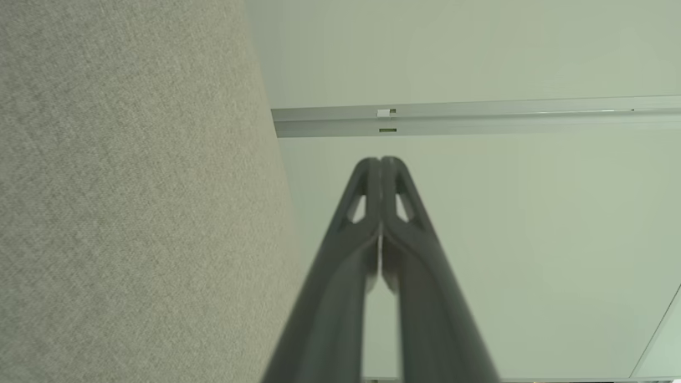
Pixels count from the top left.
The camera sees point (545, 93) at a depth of 27.2 inches.
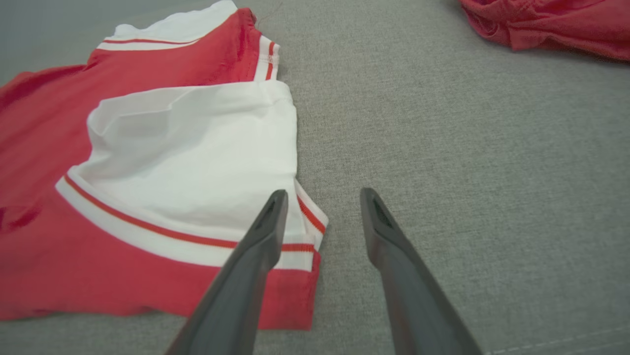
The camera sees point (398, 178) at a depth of 5.3 inches.
